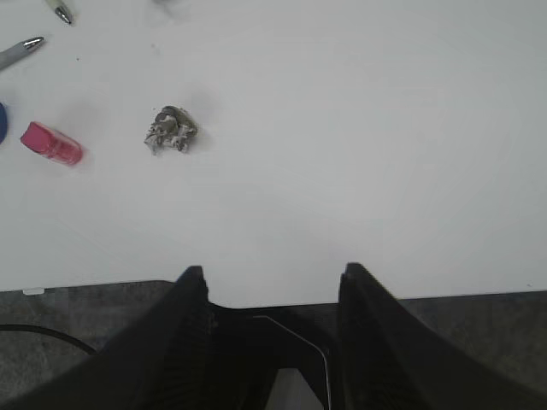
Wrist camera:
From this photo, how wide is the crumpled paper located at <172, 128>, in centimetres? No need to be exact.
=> Somewhere near 3 centimetres.
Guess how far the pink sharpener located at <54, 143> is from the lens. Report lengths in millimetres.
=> It's about 314 millimetres away.
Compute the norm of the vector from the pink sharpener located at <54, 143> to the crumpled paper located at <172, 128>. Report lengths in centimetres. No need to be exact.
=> Straight line: 9 centimetres.
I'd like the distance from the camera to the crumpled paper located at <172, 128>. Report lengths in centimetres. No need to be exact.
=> Around 31 centimetres.
